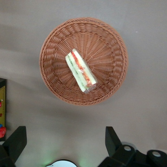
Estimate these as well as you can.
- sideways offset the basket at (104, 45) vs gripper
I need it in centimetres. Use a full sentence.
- The TCP must translate sideways to align with the basket at (104, 45), by 10.7 centimetres to the right.
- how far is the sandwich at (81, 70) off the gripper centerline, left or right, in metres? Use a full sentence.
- The left/right displacement of the sandwich at (81, 70) relative to the tool tip is 0.026 metres to the right.
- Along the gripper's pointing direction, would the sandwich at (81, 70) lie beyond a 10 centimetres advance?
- Yep
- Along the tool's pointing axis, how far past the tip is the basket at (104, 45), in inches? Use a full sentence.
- The basket at (104, 45) lies ahead of the gripper tips, along the gripper axis, by 12.9 inches.
